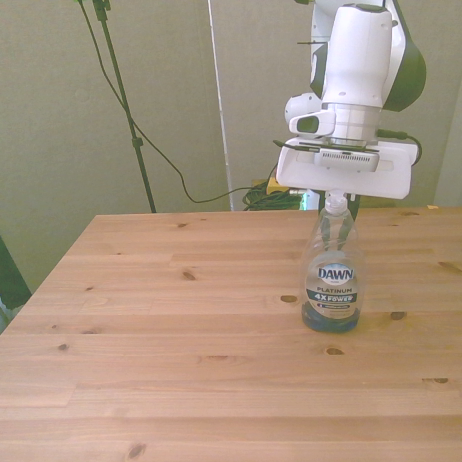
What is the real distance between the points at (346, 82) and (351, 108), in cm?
3.5
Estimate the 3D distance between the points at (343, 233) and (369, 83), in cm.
21.9
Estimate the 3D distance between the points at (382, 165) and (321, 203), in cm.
10.5
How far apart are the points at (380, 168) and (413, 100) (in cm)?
14.4
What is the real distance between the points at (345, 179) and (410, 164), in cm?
9.3
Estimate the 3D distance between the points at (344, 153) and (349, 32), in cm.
15.7
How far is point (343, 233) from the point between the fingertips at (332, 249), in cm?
3.6
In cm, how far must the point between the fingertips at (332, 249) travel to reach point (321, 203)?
8.1
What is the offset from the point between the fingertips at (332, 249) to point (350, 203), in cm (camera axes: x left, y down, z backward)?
-2.2, -7.1, 3.7
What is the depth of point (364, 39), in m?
0.50
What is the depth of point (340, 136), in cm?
54.5
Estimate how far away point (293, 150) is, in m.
0.58
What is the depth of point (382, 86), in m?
0.54
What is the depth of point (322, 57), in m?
0.57
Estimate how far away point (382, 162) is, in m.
0.57
